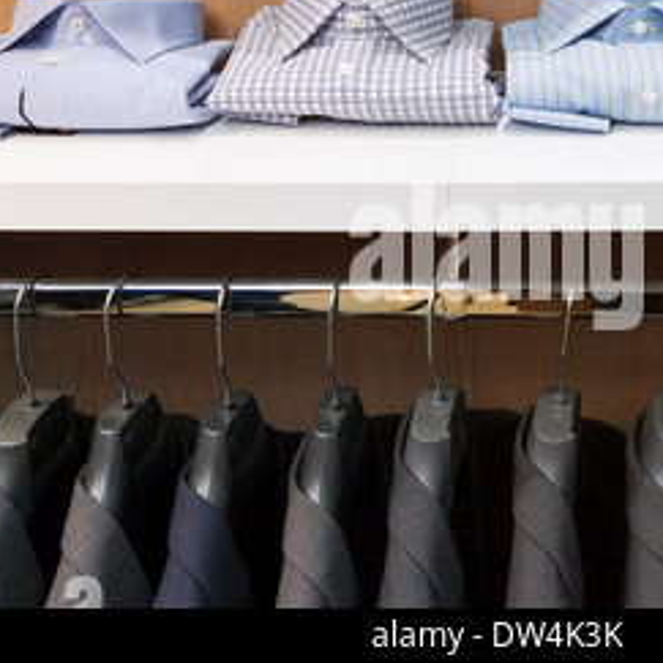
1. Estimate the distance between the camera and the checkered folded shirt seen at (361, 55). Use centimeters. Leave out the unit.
105.9
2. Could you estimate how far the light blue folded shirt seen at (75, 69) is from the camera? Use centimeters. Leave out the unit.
102.0
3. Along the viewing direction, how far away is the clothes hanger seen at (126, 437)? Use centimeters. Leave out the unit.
95.0
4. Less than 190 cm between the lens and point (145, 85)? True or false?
True.
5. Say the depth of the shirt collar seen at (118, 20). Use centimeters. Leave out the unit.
108.5
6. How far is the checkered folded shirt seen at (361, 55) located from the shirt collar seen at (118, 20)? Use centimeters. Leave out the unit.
21.7
